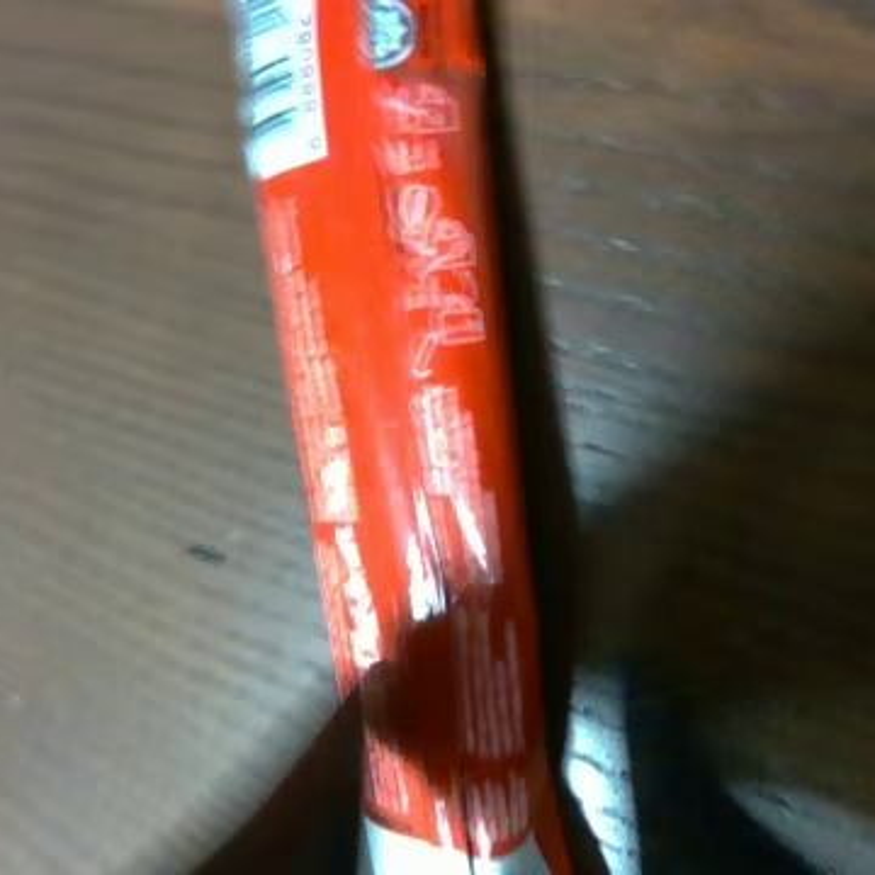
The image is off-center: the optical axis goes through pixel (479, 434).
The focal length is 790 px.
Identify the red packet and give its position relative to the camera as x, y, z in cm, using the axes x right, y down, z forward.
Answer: [-1.2, -3.9, 8.4]
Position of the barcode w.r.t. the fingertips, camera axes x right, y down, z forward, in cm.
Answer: [-2.3, -7.7, -0.6]
